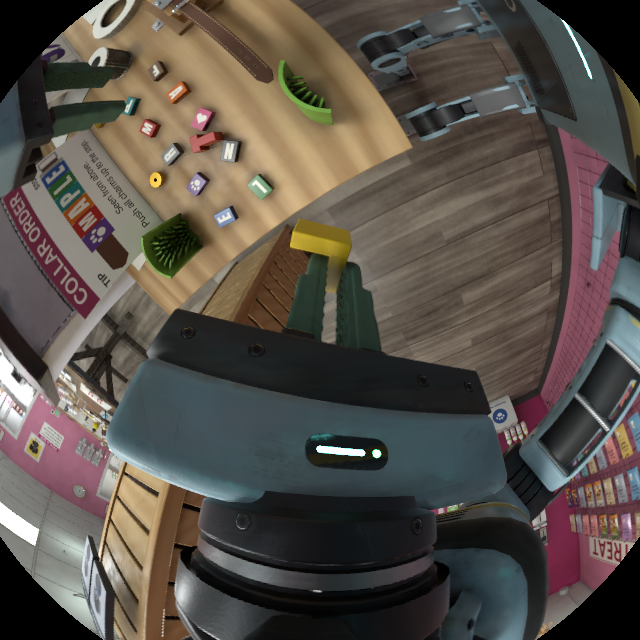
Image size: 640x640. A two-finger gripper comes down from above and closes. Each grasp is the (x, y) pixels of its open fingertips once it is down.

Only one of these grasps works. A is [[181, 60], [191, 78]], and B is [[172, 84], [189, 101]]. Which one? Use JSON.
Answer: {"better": "B", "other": "misses"}

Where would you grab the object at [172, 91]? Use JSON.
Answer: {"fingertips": [[174, 84], [186, 102]]}

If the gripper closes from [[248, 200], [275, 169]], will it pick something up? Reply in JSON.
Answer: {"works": true}

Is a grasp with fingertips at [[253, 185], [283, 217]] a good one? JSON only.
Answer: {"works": false, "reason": "finger_hits_object"}

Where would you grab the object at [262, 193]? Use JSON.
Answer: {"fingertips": [[250, 196], [273, 175]]}

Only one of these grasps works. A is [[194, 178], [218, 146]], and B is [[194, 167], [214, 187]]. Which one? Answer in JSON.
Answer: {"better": "B", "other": "finger_hits_object"}

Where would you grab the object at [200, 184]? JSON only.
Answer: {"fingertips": [[189, 175], [209, 192]]}

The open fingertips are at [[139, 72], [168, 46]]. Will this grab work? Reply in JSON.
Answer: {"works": false, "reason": "misses"}

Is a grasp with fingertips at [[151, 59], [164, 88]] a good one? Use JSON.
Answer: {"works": true}

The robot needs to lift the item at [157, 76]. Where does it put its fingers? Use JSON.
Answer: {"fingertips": [[149, 81], [170, 61]]}

